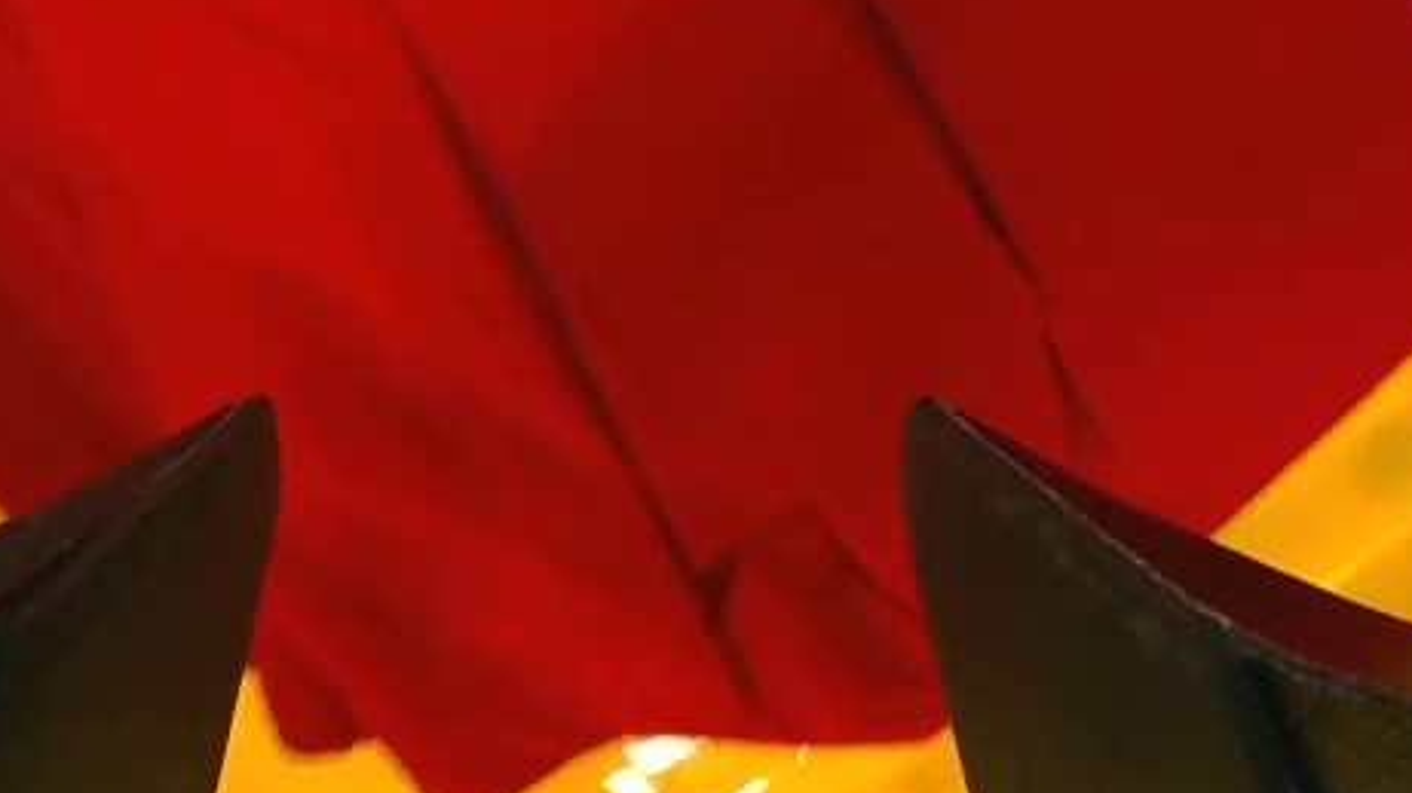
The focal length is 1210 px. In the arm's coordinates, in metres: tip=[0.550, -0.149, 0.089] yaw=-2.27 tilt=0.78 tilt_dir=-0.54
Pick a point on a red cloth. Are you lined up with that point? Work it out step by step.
Red cloth: pixel (604, 16)
Where the gripper would land if lowered vertically: (644, 354)
Offset right in the picture ≈ -0.006 m
Offset up in the picture ≈ 0.057 m
Picture right, in the arm's axes = (cos(yaw), sin(yaw)) = (cos(-2.27), sin(-2.27)) = (-0.644, -0.765)
Picture up, in the arm's axes = (-sin(yaw), cos(yaw)) = (0.765, -0.644)
Move = offset right × picture right + offset up × picture up = -0.006 × (-0.644, -0.765) + 0.057 × (0.765, -0.644) = (0.047, -0.032) m
Goal = tip + move = (0.550, -0.149) + (0.047, -0.032) = (0.597, -0.181) m
Length of the move = √(0.047² + (-0.032)²) = 0.057 m
Lined up (within 0.02 m)? 0.057 ≥ 0.02, so no
